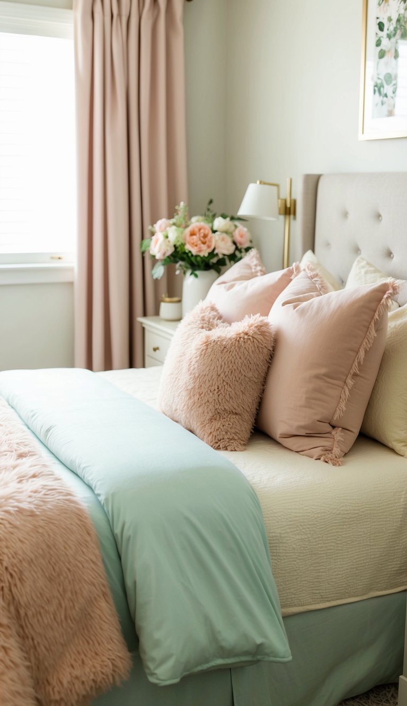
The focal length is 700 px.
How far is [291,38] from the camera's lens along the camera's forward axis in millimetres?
3109

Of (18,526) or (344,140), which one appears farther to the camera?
(344,140)

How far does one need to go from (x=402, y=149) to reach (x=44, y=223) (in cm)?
184

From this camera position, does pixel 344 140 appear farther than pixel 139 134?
No

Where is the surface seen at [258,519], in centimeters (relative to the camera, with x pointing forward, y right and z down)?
(150, 12, 36)

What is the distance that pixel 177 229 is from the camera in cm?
314

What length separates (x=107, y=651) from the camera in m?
1.29

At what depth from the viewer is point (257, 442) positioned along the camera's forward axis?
75.1 inches

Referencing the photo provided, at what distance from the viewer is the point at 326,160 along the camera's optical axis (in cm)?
293

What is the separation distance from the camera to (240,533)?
4.75 ft

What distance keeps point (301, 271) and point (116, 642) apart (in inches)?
49.4

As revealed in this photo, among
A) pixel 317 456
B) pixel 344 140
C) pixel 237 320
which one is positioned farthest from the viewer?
pixel 344 140

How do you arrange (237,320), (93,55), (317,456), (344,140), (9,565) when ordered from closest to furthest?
(9,565), (317,456), (237,320), (344,140), (93,55)

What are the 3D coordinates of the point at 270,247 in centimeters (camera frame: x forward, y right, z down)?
(345, 33, -53)

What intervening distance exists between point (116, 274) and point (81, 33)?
1.14m

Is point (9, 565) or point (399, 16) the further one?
point (399, 16)

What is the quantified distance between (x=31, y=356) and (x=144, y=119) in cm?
133

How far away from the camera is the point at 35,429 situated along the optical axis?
1.90 meters

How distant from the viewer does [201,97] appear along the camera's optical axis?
3.71 m

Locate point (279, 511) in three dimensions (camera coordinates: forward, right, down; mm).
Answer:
(1566, 170, 357)

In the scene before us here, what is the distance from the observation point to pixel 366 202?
2.53 meters

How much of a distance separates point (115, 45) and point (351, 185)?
1.48 m

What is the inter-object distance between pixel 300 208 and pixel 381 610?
1.70 m
